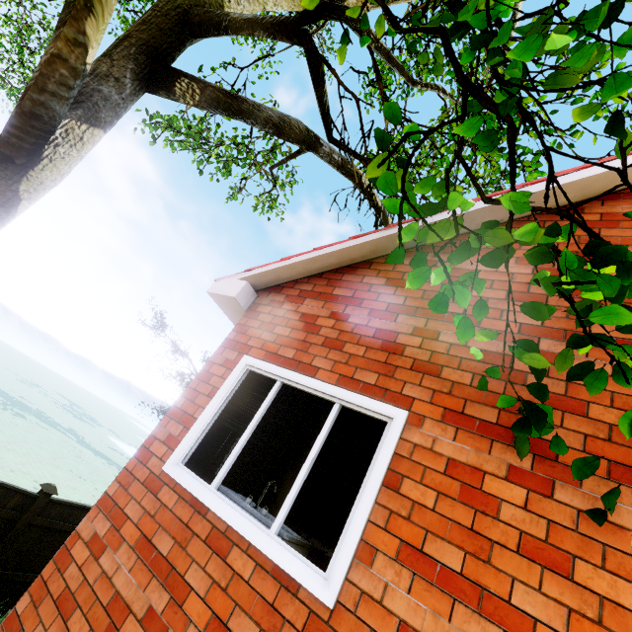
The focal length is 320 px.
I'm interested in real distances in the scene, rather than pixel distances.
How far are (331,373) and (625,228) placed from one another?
3213 mm

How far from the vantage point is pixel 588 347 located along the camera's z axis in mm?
1910

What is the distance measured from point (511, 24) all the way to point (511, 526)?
8.92 feet

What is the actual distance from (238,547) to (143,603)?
824 millimetres

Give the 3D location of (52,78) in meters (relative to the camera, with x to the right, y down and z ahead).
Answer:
(-2.37, -2.14, 2.85)

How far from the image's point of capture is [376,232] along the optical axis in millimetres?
3979

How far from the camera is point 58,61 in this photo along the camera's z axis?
2.81m

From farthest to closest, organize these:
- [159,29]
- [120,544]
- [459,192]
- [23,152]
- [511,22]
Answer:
[459,192] > [159,29] > [23,152] > [120,544] > [511,22]

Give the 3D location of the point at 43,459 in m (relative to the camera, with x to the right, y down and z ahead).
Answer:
(-14.70, 7.77, 17.08)

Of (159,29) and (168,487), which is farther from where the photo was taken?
(159,29)

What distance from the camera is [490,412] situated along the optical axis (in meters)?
2.43

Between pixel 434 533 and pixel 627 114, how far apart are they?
698 centimetres

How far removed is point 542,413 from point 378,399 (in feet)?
4.82

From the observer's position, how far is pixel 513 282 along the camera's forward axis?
123 inches

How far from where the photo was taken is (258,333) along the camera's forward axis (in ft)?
13.0

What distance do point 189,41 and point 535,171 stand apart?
584cm

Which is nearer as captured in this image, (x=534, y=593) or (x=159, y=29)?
(x=534, y=593)

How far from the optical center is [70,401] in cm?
4728

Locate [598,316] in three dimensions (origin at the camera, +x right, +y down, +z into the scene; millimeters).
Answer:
(1307, 2, 1460)

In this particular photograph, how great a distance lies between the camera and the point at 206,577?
237 cm

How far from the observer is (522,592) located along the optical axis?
5.79 feet

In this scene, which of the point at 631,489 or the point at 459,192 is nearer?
the point at 631,489

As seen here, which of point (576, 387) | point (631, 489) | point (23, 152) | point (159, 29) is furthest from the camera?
point (159, 29)
